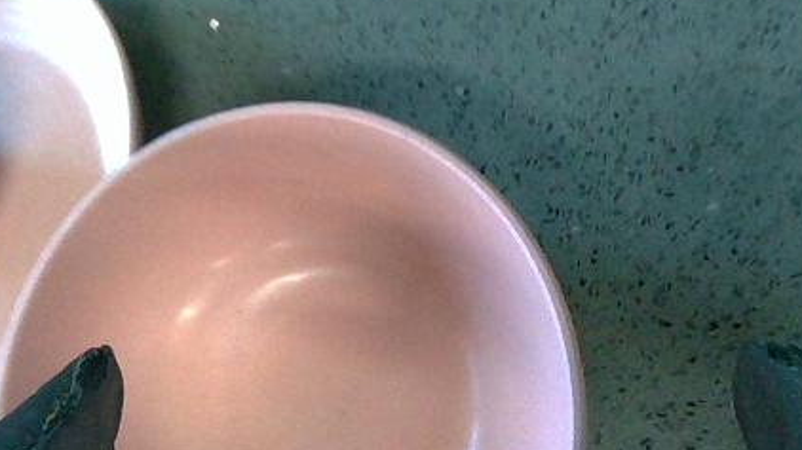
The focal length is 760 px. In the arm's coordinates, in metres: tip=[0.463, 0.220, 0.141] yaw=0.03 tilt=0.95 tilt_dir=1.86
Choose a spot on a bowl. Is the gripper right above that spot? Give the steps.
Bowl: at (335, 321)
Spot straight below the gripper: (502, 422)
Offset right in the picture ≈ -0.045 m
Offset up in the picture ≈ 0.028 m
Picture right, in the arm's axes = (cos(yaw), sin(yaw)) = (cos(0.03), sin(0.03)) = (1.000, 0.030)
Picture up, in the arm's axes = (-sin(yaw), cos(yaw)) = (-0.030, 1.000)
Move = offset right × picture right + offset up × picture up = -0.045 × (1.000, 0.030) + 0.028 × (-0.030, 1.000) = (-0.046, 0.027) m
Goal = tip + move = (0.463, 0.220) + (-0.046, 0.027) = (0.417, 0.247) m
Distance to move = √((-0.046)² + 0.027²) = 0.053 m
Lined up (within 0.02 m)? 0.053 ≥ 0.02, so no
